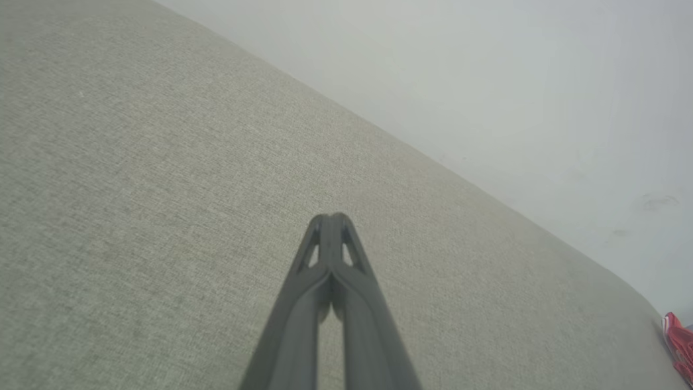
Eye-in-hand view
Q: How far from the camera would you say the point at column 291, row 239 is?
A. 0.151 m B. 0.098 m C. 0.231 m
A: C
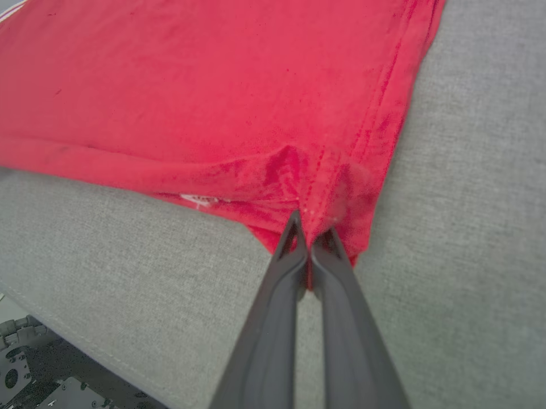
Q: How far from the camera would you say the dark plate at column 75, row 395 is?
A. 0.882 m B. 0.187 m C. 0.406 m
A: C
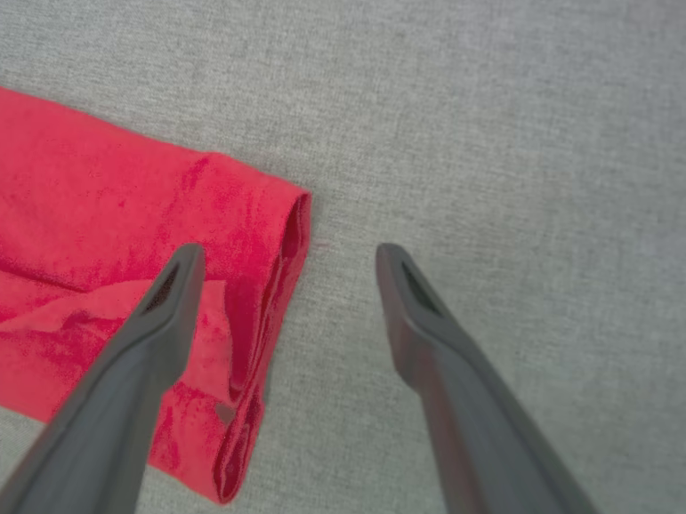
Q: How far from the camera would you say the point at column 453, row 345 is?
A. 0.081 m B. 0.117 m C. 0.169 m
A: A
